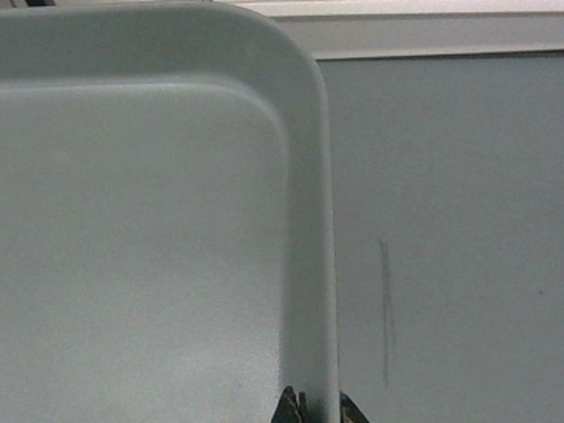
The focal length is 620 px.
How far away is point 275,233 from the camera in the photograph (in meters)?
0.123

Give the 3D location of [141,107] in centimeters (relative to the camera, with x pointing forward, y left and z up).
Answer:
(14.2, 3.2, 2.3)

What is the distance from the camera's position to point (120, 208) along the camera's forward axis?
127mm

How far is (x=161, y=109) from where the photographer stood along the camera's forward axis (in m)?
0.141

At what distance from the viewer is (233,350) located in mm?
107

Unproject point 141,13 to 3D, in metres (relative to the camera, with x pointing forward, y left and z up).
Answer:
(0.172, 0.038, 0.054)

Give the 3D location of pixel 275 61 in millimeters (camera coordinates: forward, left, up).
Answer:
(143, 2, 34)

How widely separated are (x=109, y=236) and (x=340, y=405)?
0.198ft

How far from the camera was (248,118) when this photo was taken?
13.9cm

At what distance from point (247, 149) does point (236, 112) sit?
0.011m

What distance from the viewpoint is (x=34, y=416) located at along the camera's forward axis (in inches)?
3.88

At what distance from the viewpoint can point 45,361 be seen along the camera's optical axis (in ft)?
0.344

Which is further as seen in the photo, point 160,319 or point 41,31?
point 41,31

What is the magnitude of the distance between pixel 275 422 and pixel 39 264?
0.203ft

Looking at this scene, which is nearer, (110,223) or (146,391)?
(146,391)

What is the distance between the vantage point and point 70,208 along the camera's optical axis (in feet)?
0.419

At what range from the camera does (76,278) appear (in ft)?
0.383

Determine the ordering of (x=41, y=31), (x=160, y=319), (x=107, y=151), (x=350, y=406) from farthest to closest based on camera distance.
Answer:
(x=41, y=31) → (x=107, y=151) → (x=160, y=319) → (x=350, y=406)

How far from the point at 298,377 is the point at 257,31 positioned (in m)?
0.090

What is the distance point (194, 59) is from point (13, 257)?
0.203ft

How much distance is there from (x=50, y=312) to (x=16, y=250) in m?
0.018

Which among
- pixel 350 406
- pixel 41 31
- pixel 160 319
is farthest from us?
pixel 41 31

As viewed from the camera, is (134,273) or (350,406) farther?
(134,273)
